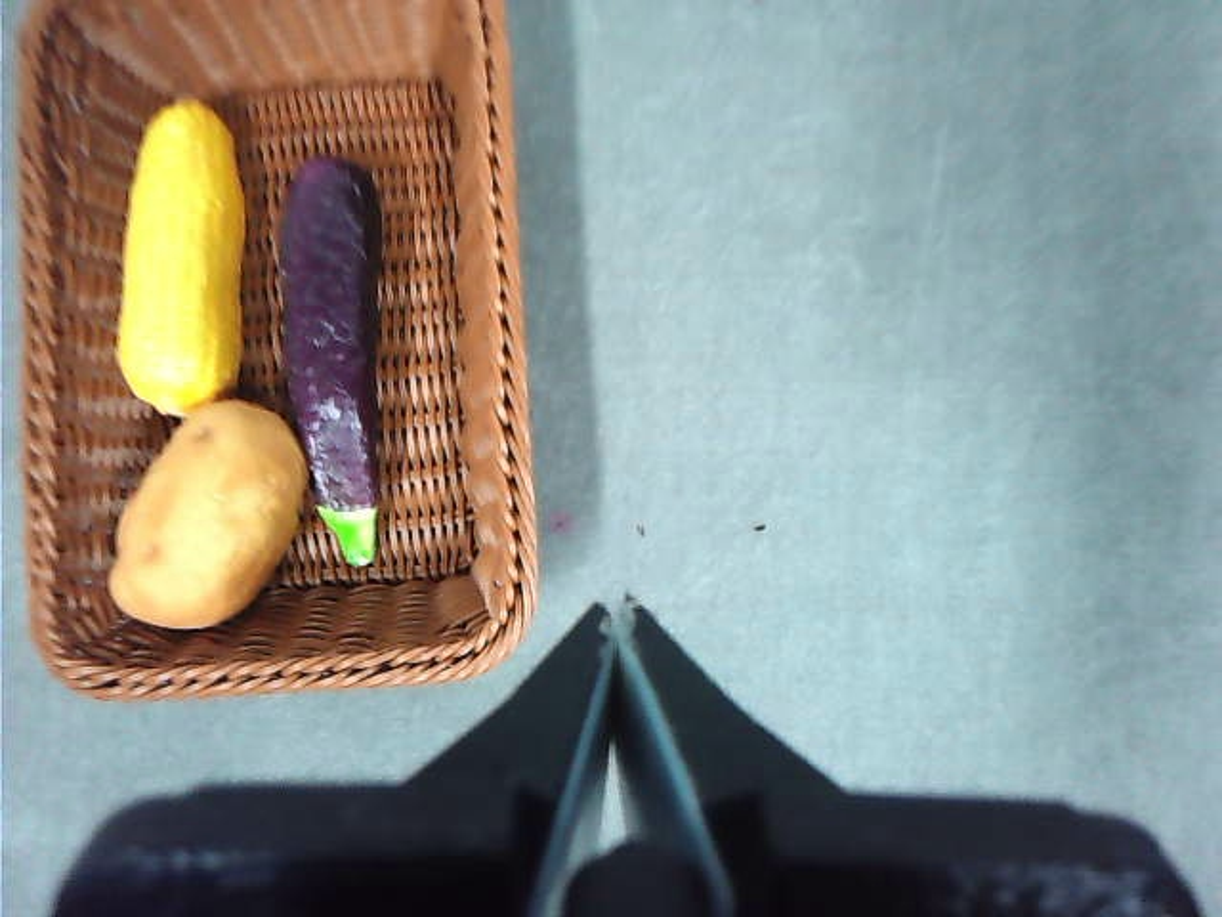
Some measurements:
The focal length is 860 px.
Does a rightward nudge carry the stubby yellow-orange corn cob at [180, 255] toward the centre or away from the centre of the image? toward the centre
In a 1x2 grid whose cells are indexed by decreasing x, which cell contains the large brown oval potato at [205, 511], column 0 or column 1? column 1
